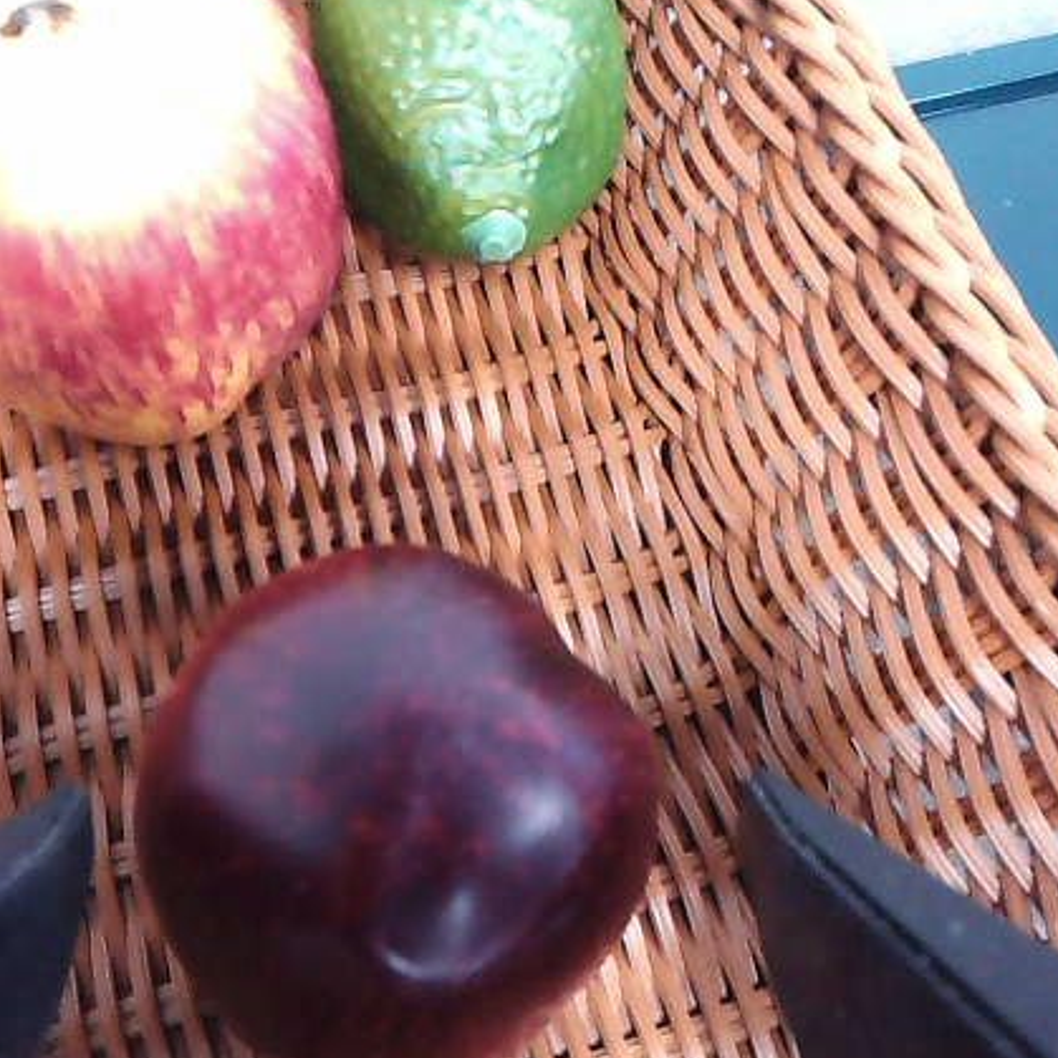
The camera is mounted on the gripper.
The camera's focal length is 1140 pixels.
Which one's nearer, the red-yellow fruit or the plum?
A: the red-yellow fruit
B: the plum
B
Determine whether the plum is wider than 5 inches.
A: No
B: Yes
A
